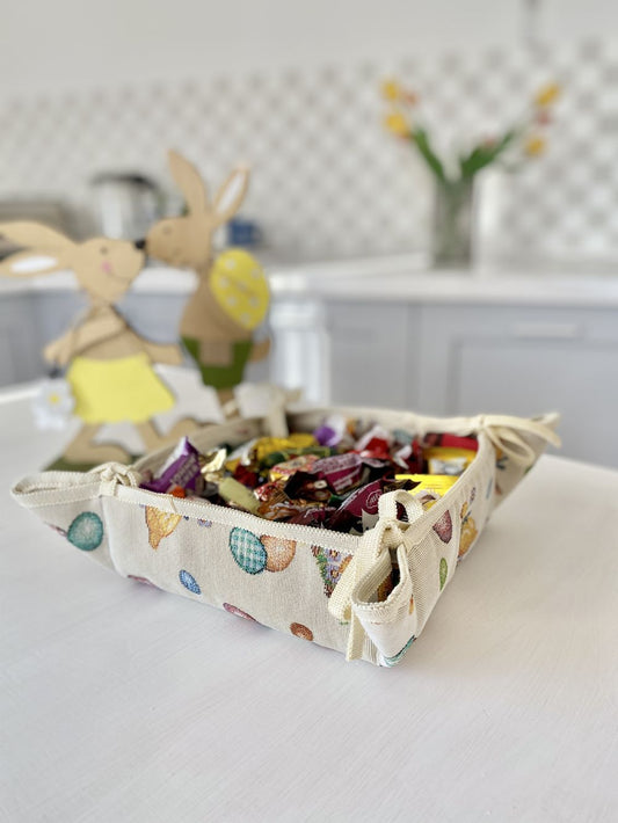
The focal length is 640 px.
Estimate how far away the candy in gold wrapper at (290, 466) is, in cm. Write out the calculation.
Edge pixels: (268, 477), (319, 457)
True size: about 5.0 cm
Size in pixels = sqrt((319 - 268)^2 + (477 - 457)^2) = 55 px
Depth = focal length * true size / size in pixels = 640 * 5.0 / 55 = 58.2 cm
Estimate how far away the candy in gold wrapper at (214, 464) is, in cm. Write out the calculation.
Edge pixels: (225, 448), (204, 477)
True size: about 3.4 cm
Size in pixels = sqrt((225 - 204)^2 + (477 - 448)^2) = 36 px
Depth = focal length * true size / size in pixels = 640 * 3.4 / 36 = 60.4 cm
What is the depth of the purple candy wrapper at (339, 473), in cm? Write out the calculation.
Edge pixels: (310, 470), (361, 470)
True size: about 4.6 cm
Size in pixels = 361 - 310 = 51 px
Depth = focal length * true size / size in pixels = 640 * 4.6 / 51 = 57.7 cm
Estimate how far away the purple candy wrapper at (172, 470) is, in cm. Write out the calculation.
Edge pixels: (187, 438), (141, 487)
True size: about 6.1 cm
Size in pixels = sqrt((187 - 141)^2 + (487 - 438)^2) = 67 px
Depth = focal length * true size / size in pixels = 640 * 6.1 / 67 = 58.3 cm
